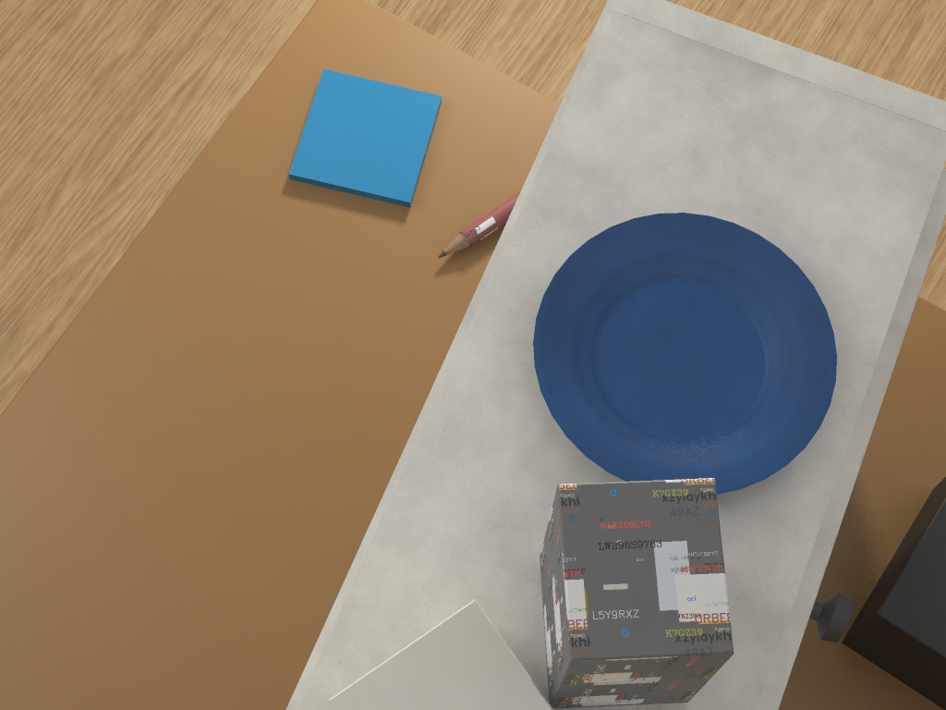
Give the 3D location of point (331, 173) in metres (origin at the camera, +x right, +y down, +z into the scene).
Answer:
(-0.109, -0.140, 1.214)

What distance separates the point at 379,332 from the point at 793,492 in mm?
469

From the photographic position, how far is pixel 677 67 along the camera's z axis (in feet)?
2.827

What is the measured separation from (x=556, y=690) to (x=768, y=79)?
0.364 m

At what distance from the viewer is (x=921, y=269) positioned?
842mm

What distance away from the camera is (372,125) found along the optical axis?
1.230 m

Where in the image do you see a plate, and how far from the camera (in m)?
(685, 351), 0.796 m

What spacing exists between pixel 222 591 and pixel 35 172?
106.5 cm

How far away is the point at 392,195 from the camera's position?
3.963 ft

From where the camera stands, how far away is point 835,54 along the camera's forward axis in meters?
2.104

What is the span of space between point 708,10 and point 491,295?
1418 mm

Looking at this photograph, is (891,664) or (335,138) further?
(335,138)

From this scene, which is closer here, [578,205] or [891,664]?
[578,205]

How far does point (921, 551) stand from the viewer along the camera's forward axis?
3.363 ft

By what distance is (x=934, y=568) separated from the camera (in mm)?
1021

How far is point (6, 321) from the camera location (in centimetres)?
193.8

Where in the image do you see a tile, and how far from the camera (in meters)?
(366,138), 1.226 meters

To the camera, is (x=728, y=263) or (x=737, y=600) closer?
(x=737, y=600)

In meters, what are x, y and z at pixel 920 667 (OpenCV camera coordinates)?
(0.296, 0.207, 1.043)
